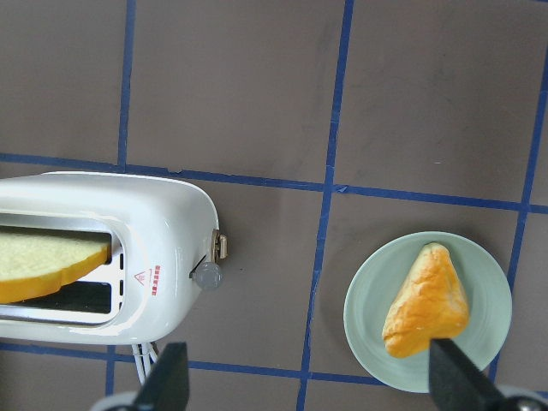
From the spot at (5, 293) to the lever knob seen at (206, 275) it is 14.2 cm.
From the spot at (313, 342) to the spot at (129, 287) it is 26.4 cm.
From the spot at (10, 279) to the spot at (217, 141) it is 26.9 cm.
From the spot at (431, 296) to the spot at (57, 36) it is 51.2 cm.
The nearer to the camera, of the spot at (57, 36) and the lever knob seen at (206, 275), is the lever knob seen at (206, 275).
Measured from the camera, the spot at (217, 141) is 46.2 cm away.
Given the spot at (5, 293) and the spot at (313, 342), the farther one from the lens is the spot at (313, 342).
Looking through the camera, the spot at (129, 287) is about 31.8 cm away.
